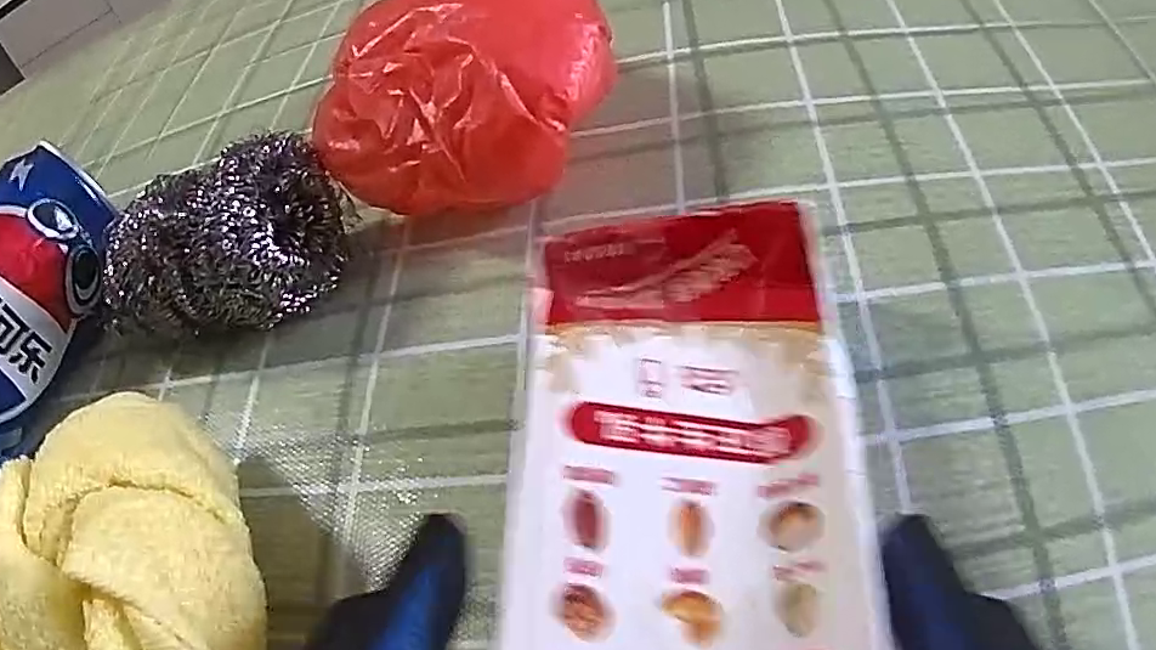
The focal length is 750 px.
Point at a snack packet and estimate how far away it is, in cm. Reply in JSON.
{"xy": [700, 566], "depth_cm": 9.2}
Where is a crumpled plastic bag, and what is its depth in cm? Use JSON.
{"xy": [463, 92], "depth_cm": 15.0}
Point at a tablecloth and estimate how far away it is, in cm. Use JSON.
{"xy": [1088, 177], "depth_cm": 16.1}
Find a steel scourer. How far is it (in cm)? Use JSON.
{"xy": [226, 250], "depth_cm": 14.4}
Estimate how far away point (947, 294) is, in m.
0.148
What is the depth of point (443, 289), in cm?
17.1
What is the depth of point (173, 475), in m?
0.108
